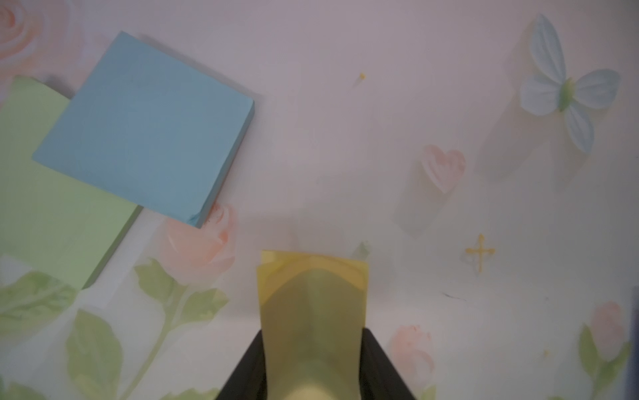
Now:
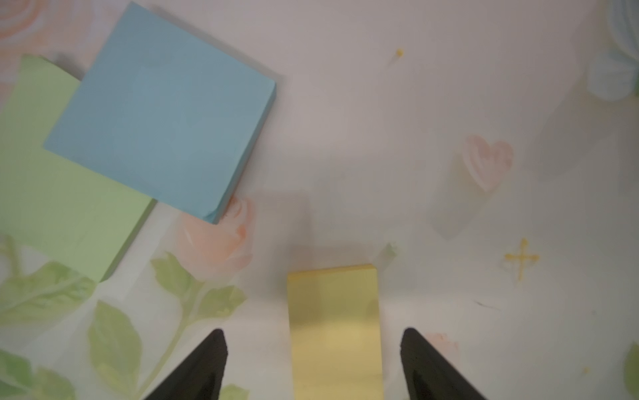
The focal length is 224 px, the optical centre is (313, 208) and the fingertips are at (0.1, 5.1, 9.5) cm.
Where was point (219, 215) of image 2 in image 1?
[202, 219]
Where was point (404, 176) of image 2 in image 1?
[372, 182]
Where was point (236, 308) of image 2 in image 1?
[218, 310]
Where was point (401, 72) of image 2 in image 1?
[364, 92]
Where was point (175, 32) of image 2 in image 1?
[163, 59]
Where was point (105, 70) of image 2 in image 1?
[96, 91]
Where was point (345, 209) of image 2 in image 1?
[320, 213]
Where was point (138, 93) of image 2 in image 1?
[127, 111]
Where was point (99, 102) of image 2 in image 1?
[90, 118]
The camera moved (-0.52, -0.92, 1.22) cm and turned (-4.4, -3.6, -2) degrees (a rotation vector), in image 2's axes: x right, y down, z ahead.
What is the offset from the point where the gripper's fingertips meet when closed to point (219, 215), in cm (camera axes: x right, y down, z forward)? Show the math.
Match in image 1: (202, 219)
Lens distortion: small
Without the rotation = (202, 219) rotated by (4.4, 3.6, 2) degrees = (219, 198)
Disparity in y = 198 - 215 = -17 px
Pixels from centre = 198 - 208 = -10 px
Depth = (focal length * move down - pixels from centre * move ahead) / disparity = (224 * (-0.92) - (-10) * 1.22) / (-17) = (-206.08 - (-12.2)) / (-17) = -193.88 / (-17) = 11.4 cm
Right of the camera = (x - centre x) * depth / focal length = (219 - 313) * 11.4 / 224 = -4.8 cm
Down from the camera = (y - centre y) * depth / focal length = (215 - 208) * 11.4 / 224 = 0.4 cm
From the fingertips = (right, down, depth) - fingertips = (-4.8, 0.4, 11.4) - (0.1, 5.1, 9.5) = (-4.9, -4.7, 1.9) cm
Would the fingertips close on that exact spot? no
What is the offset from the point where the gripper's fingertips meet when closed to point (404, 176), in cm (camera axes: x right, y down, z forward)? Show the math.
Match in image 1: (372, 182)
Lens distortion: small
Without the rotation = (372, 182) rotated by (4.4, 3.6, 2) degrees = (389, 166)
Disparity in x = 389 - 404 = -15 px
Pixels from centre = 389 - 313 = 76 px
Depth = (focal length * move right - pixels from centre * move ahead) / disparity = (224 * (-0.52) - 76 * 1.22) / (-15) = (-116.48 - 92.72) / (-15) = -209.2 / (-15) = 13.9 cm
Right of the camera = (x - centre x) * depth / focal length = (404 - 313) * 13.9 / 224 = 5.6 cm
Down from the camera = (y - centre y) * depth / focal length = (176 - 208) * 13.9 / 224 = -2.0 cm
From the fingertips = (right, down, depth) - fingertips = (5.6, -2.0, 13.9) - (0.1, 5.1, 9.5) = (5.5, -7.1, 4.4) cm
Would the fingertips close on that exact spot? no
